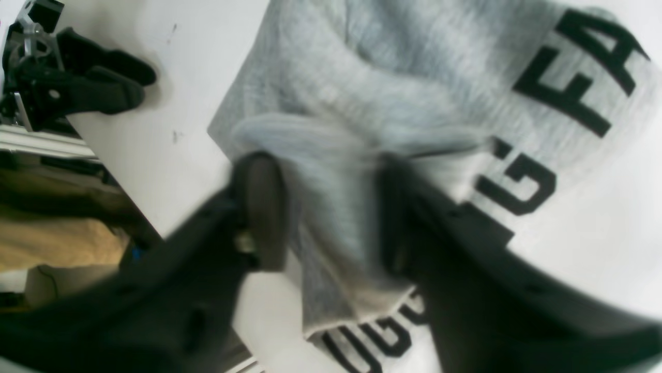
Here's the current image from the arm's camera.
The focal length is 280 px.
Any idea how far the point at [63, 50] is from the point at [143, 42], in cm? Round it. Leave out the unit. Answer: 9
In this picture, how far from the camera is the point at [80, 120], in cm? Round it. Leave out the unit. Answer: 39
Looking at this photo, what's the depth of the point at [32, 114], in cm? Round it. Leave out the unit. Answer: 25
